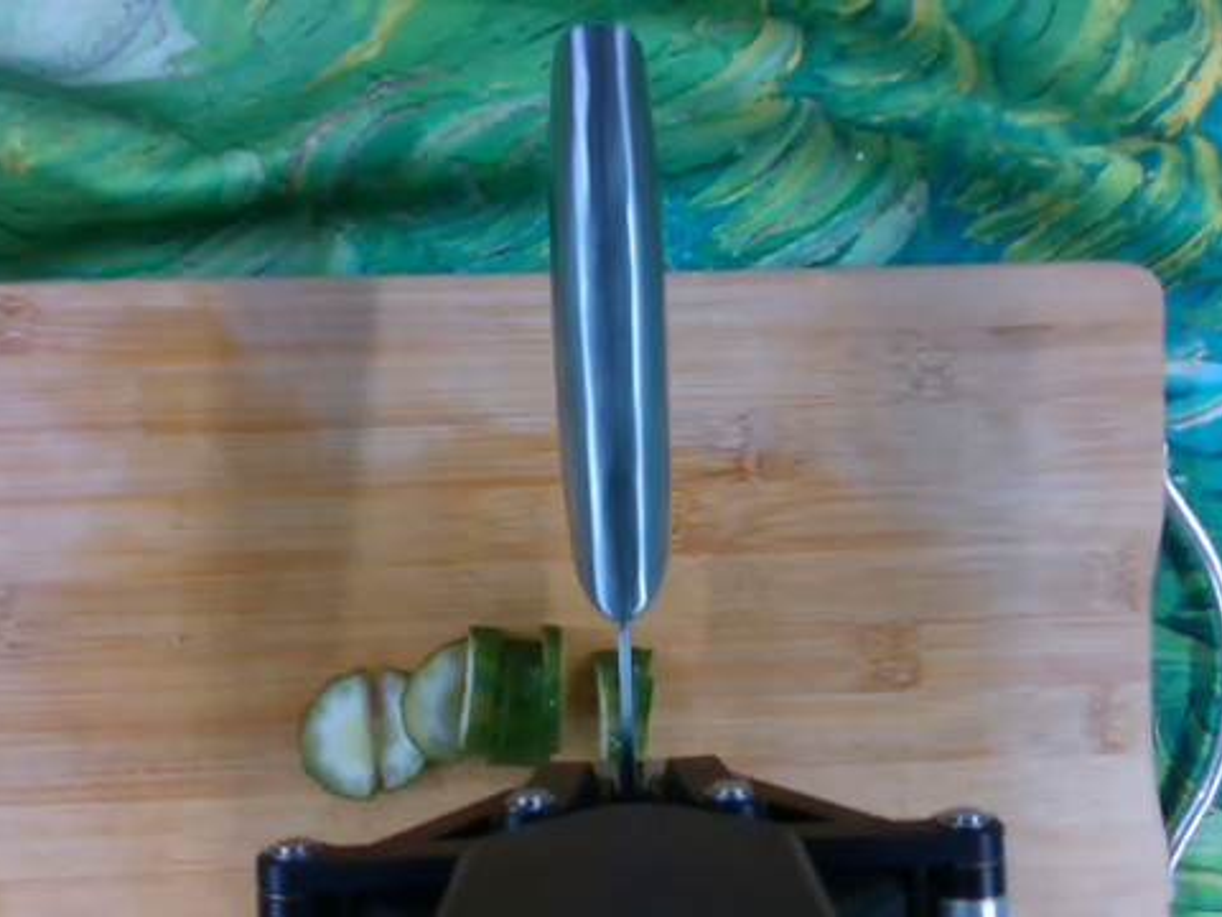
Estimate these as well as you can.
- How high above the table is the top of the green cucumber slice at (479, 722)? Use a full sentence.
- Measured up from the table, the highest point of the green cucumber slice at (479, 722) is at 3.0 cm.
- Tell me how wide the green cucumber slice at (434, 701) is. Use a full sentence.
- The physical width of the green cucumber slice at (434, 701) comes out to 1.7 cm.
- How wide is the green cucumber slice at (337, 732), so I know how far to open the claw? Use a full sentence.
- The physical width of the green cucumber slice at (337, 732) comes out to 1.9 cm.
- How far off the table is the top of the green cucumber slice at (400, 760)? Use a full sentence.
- The top of the green cucumber slice at (400, 760) is 2.2 cm above the table.
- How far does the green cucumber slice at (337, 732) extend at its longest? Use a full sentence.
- At its longest, the green cucumber slice at (337, 732) measures roughly 3.1 cm.
